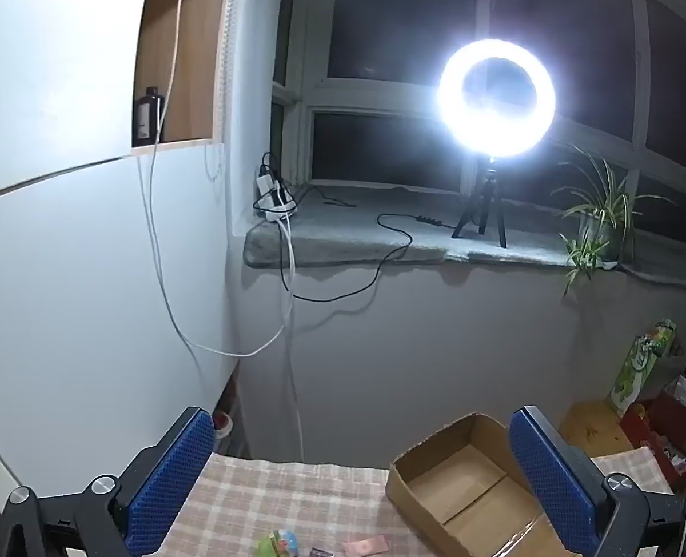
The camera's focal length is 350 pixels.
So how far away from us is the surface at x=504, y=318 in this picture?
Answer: About 29.9 in from the camera.
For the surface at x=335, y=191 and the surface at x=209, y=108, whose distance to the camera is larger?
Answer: That's the surface at x=335, y=191.
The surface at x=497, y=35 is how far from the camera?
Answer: Roughly 44.2 in.
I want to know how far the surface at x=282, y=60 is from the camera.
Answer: 45.3 in.
